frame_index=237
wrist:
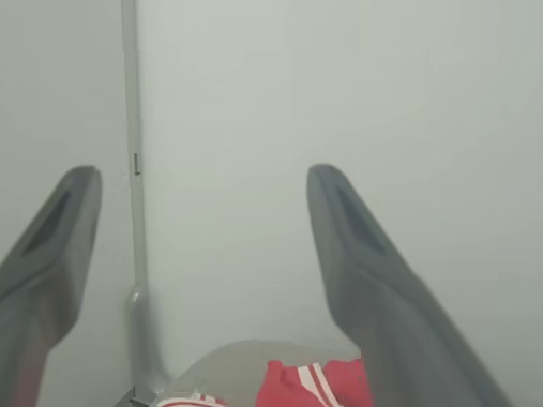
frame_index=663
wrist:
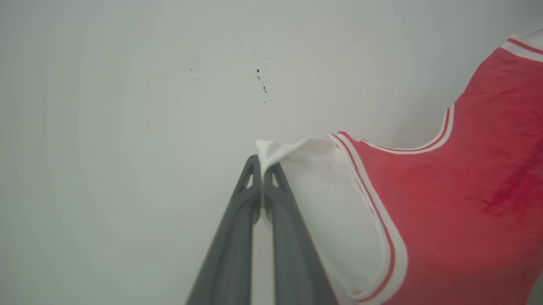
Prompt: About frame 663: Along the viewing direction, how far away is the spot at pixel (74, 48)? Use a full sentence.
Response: The spot at pixel (74, 48) appears at a camera distance of 11.5 inches.

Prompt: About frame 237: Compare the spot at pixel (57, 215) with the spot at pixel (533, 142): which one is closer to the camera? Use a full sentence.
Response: Measured from the camera, the closer of the spot at pixel (57, 215) and the spot at pixel (533, 142) is the spot at pixel (57, 215).

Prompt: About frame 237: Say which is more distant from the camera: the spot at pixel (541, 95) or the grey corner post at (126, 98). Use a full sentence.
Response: Between the grey corner post at (126, 98) and the spot at pixel (541, 95), the one that lies farther from the camera is the grey corner post at (126, 98).

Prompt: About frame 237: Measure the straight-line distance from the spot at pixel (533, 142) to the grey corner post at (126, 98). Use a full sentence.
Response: The distance from the spot at pixel (533, 142) to the grey corner post at (126, 98) is 20.6 inches.

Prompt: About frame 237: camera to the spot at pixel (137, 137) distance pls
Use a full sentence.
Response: Seen from the camera, the spot at pixel (137, 137) lies at a depth of 30.7 inches.

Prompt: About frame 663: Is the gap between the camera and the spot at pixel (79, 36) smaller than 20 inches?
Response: yes

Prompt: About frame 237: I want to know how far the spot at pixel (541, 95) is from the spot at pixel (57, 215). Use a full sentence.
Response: As the crow flies, the spot at pixel (541, 95) to the spot at pixel (57, 215) is 23.1 inches.

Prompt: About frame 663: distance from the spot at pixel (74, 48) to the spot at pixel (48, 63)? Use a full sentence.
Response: In the real scene, the spot at pixel (74, 48) and the spot at pixel (48, 63) are separated by 1.8 inches, point to point.

